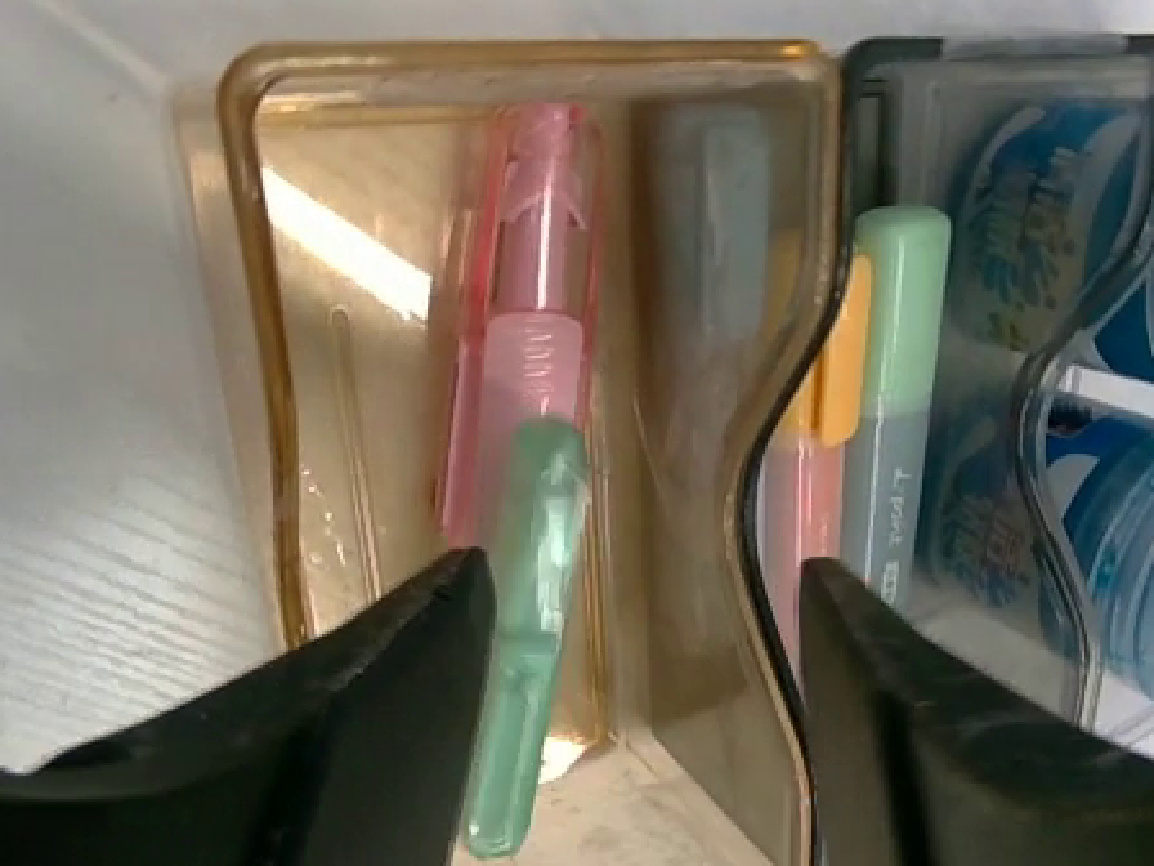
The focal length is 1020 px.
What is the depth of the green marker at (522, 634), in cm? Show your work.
Actual size: about 8.2 cm
Endpoints: (488, 856), (556, 417)
Size in pixels = sqrt((556 - 488)^2 + (856 - 417)^2) = 444 px
Depth = focal length * actual size / size in pixels = 1020 * 8.2 / 444 = 18.8 cm
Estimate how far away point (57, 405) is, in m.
0.16
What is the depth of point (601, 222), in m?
0.20
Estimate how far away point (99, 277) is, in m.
0.15
